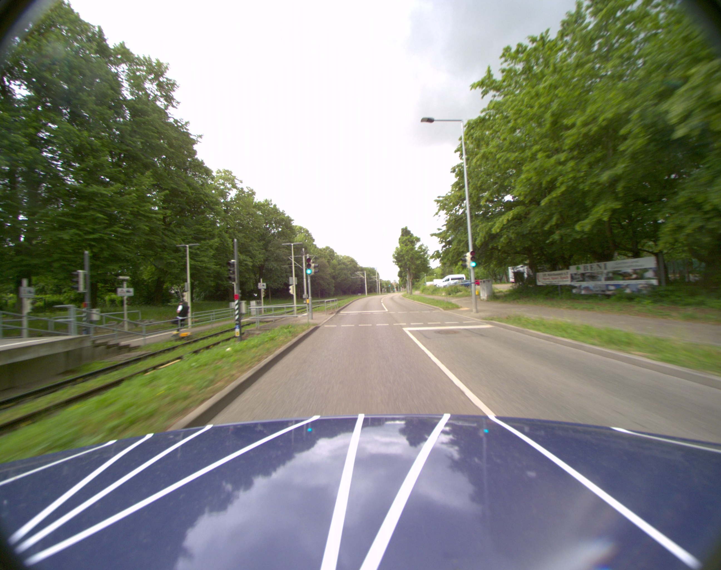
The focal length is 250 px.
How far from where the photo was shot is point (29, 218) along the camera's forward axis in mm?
15933

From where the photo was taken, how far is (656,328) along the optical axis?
732cm

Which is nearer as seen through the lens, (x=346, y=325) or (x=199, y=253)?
(x=346, y=325)

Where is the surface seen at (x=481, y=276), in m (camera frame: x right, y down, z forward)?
(34.44, -3.26, 73.10)

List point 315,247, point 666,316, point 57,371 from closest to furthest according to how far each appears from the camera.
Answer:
point 57,371
point 666,316
point 315,247

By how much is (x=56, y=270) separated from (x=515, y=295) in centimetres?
2913

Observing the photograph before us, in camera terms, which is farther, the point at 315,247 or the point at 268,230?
the point at 315,247

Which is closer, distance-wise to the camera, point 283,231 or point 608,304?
point 608,304

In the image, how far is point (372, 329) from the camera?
33.7 feet

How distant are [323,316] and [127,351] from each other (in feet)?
30.8

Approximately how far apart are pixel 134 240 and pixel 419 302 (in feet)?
74.3

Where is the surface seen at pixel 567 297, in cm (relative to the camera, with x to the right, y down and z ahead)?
(1139, 52, 1407)

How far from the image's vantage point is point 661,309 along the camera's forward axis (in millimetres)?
9209

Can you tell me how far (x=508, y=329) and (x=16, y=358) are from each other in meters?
13.4

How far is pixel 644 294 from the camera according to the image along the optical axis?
9.96 metres

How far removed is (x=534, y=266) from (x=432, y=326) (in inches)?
496

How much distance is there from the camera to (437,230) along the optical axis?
21358mm

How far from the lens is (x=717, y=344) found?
5496 mm

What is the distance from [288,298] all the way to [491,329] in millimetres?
45539

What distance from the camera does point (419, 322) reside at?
11.8 metres

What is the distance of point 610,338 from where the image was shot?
5.93m

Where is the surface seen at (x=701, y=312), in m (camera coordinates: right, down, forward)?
(11.04, 0.79, 8.24)

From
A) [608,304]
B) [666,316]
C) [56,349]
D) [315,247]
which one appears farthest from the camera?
[315,247]
